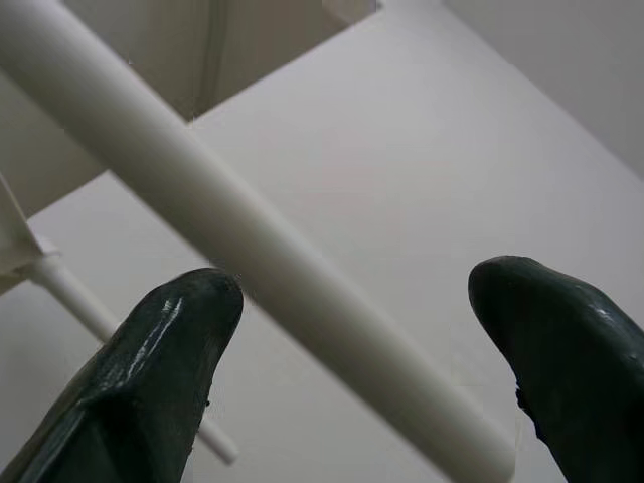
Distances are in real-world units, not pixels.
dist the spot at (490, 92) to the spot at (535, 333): 90.1 cm
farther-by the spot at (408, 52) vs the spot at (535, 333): 76.3 cm
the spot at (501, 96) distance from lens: 85.7 cm
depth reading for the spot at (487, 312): 9.7 cm
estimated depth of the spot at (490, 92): 85.2 cm
